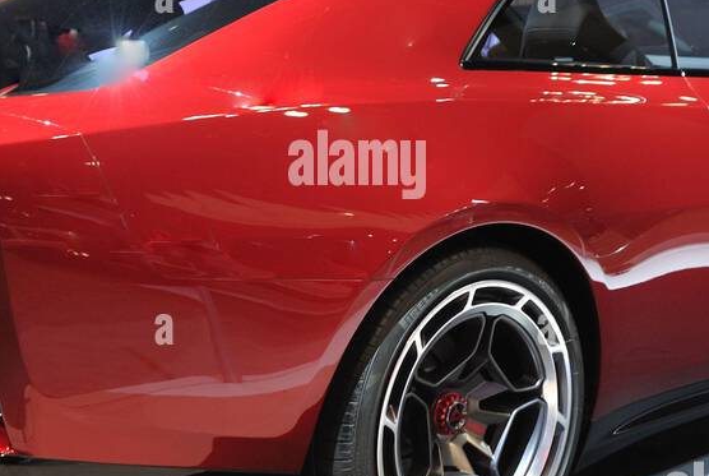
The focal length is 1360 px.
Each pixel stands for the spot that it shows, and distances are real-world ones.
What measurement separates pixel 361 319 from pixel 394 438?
0.22 m

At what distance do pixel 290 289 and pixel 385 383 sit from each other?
0.25 meters

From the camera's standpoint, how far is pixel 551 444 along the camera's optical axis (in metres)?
2.38

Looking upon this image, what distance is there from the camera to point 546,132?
2310 millimetres

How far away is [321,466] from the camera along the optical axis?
2.10 meters

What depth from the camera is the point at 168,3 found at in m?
2.32

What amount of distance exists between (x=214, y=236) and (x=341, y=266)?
8.1 inches

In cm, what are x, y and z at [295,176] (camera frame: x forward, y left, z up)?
(200, 9, 9)

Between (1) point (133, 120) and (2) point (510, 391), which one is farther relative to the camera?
(2) point (510, 391)

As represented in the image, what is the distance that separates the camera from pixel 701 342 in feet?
8.65

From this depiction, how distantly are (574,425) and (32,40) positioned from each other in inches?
45.5

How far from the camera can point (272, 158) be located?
198 cm

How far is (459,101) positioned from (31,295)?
30.9 inches

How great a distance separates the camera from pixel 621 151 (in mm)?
2431

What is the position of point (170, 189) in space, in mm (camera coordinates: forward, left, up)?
(1888, 255, 67)

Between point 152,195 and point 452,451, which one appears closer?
point 152,195

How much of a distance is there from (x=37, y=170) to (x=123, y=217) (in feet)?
0.43

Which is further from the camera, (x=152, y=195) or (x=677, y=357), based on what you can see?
(x=677, y=357)

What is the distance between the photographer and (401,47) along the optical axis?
2.23m

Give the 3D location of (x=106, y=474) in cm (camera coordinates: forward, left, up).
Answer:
(194, 35, -33)

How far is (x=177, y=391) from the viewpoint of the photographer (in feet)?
6.39
